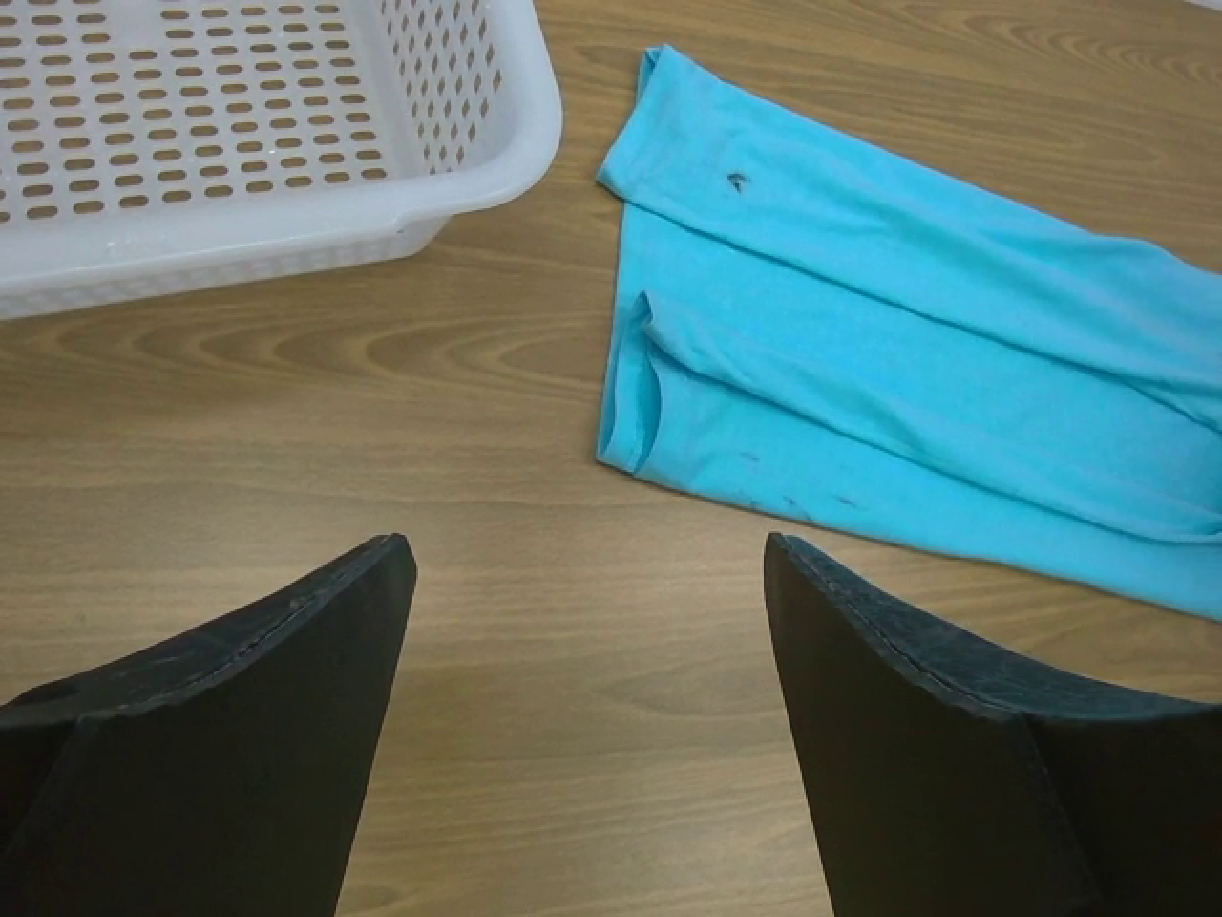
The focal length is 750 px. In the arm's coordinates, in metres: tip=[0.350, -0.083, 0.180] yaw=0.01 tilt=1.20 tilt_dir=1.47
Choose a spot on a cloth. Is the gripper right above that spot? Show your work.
Cloth: at (863, 344)
Where the gripper would land: (494, 623)
Error right in the image ≈ 0.181 m
Error up in the image ≈ 0.142 m
Image right, in the arm's axes = (cos(yaw), sin(yaw)) = (cos(0.01), sin(0.01)) = (1.000, 0.010)
Image up, in the arm's axes = (-sin(yaw), cos(yaw)) = (-0.010, 1.000)
Move = error right × image right + error up × image up = 0.181 × (1.000, 0.010) + 0.142 × (-0.010, 1.000) = (0.180, 0.144) m
New position = tip + move = (0.350, -0.083) + (0.180, 0.144) = (0.530, 0.061) m
Distance to move = √(0.180² + 0.144²) = 0.231 m
Lined up (within 0.02 m)? 0.231 ≥ 0.02, so no
